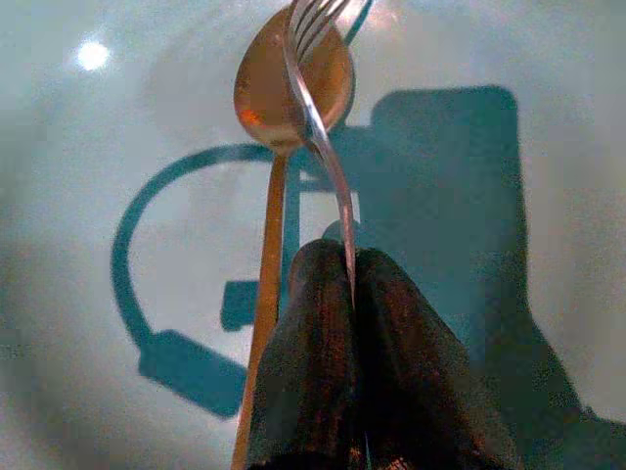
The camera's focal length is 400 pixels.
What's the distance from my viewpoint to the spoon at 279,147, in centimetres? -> 13.2
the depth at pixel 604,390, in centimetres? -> 8.8
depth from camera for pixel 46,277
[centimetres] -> 11.8
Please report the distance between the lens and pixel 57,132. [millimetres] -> 129
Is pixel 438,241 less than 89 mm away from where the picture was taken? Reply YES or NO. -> NO
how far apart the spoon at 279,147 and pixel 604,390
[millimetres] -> 108
